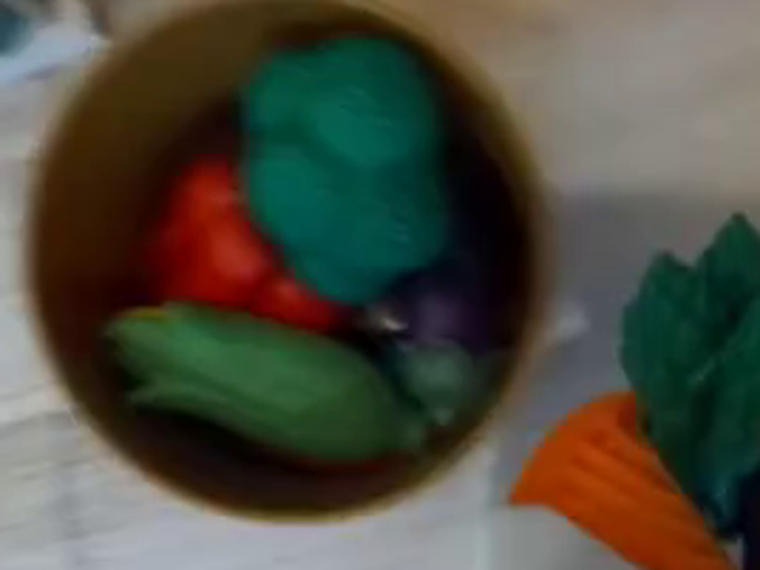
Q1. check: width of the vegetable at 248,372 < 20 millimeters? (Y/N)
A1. N

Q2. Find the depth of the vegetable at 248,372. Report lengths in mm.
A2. 288

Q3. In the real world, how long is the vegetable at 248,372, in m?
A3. 0.092

